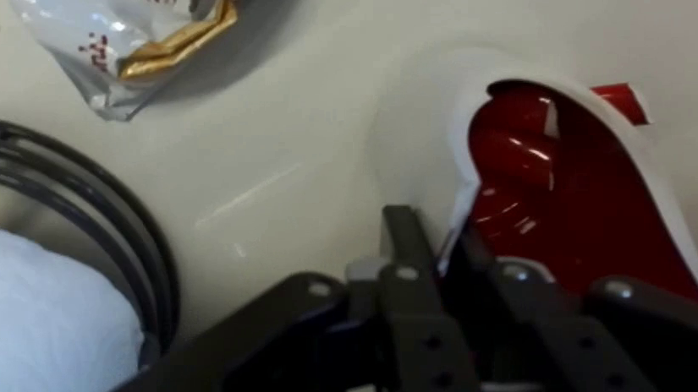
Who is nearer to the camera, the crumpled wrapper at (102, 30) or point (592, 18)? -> crumpled wrapper at (102, 30)
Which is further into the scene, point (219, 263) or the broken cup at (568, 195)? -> point (219, 263)
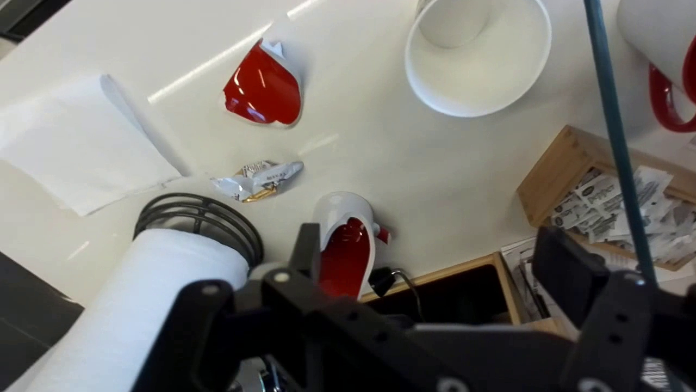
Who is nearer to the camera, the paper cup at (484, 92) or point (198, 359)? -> point (198, 359)
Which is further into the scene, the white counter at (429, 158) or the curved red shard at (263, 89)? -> white counter
